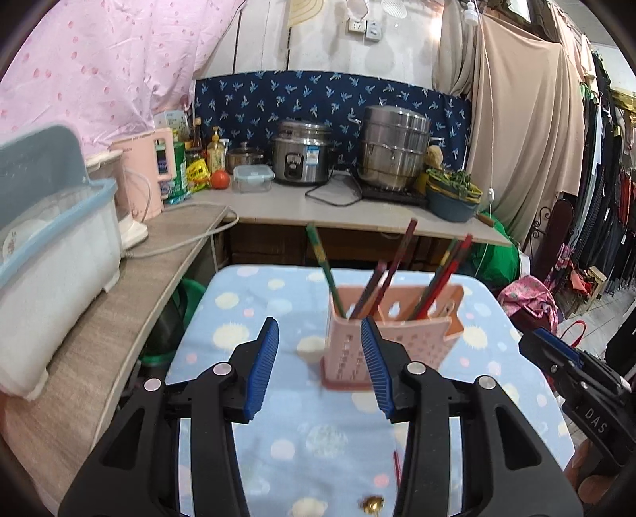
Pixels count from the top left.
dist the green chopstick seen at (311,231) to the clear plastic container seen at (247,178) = 670 mm
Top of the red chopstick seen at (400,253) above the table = 216 mm
